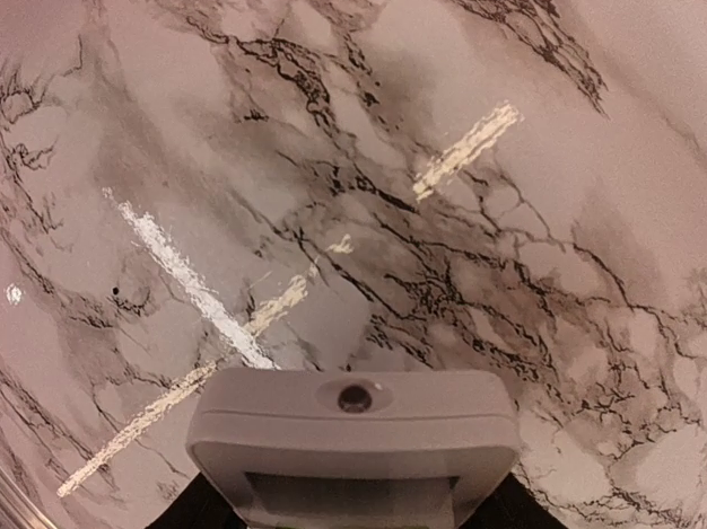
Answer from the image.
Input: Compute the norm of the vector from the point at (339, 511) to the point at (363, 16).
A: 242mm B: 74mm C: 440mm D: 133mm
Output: D: 133mm
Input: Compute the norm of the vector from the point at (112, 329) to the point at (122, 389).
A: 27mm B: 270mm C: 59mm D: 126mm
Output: A: 27mm
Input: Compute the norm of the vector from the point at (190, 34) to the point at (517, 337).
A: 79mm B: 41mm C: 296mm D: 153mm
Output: D: 153mm
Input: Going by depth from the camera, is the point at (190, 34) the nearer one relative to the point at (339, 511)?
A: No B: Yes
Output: A: No
